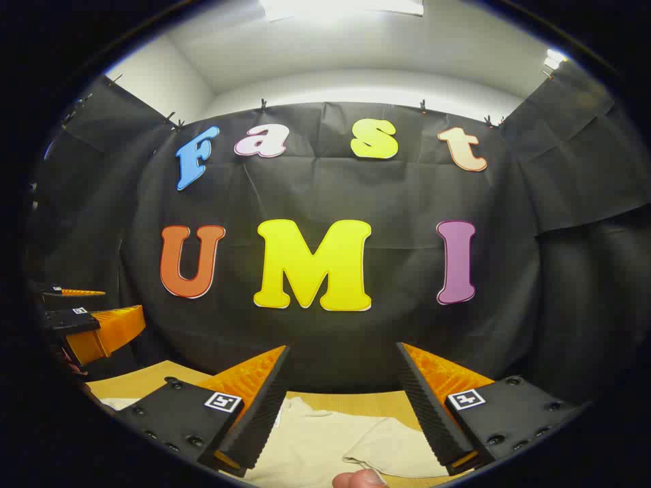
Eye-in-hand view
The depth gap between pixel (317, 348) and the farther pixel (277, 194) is 121 millimetres.
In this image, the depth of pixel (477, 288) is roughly 589 millimetres.
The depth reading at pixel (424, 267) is 616 millimetres.
